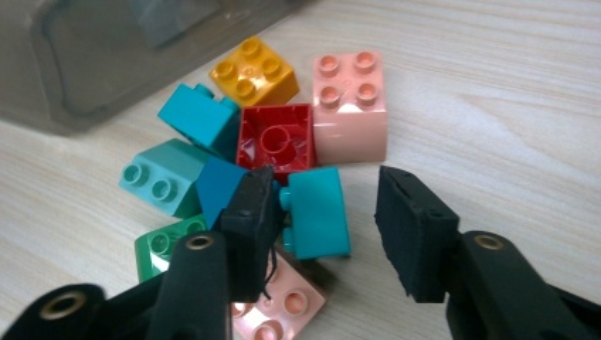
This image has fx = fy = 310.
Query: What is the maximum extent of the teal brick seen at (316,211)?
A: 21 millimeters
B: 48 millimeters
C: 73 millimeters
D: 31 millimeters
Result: D
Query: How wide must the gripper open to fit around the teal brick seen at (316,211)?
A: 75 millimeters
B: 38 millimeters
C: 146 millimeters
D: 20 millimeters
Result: D
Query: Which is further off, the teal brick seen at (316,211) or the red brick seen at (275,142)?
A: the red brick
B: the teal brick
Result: A
